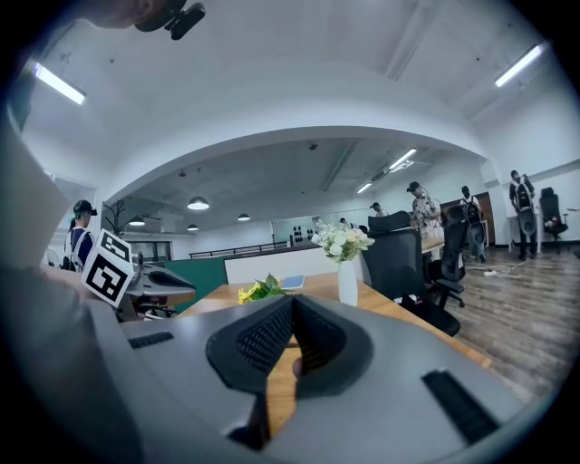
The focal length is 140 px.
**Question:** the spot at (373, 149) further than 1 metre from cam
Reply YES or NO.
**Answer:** YES.

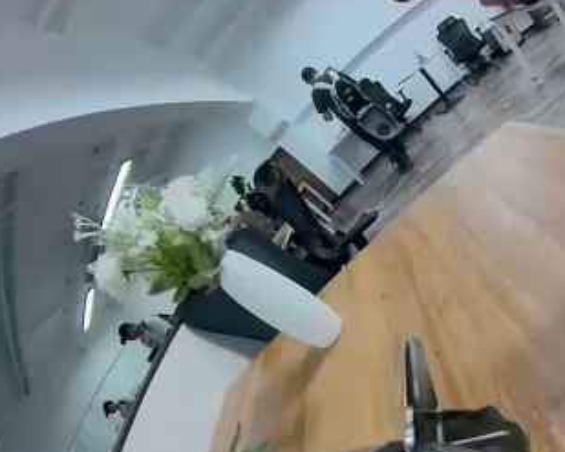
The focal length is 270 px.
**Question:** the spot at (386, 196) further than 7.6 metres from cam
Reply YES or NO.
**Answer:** NO.

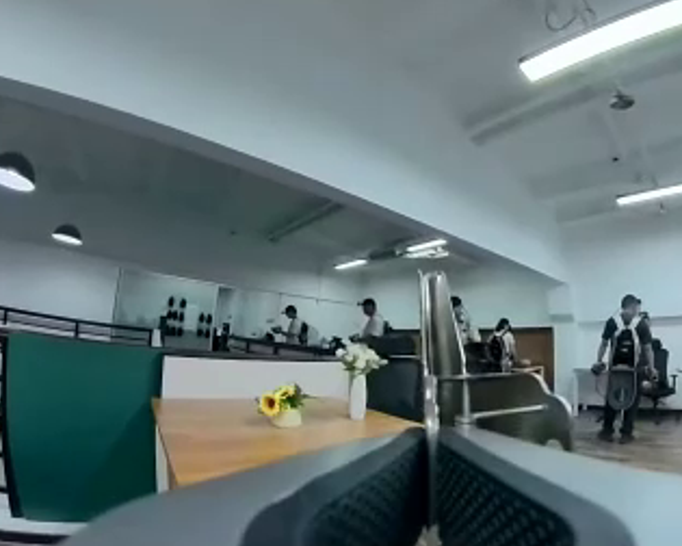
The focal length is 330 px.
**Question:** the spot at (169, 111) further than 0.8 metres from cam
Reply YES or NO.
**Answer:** YES.

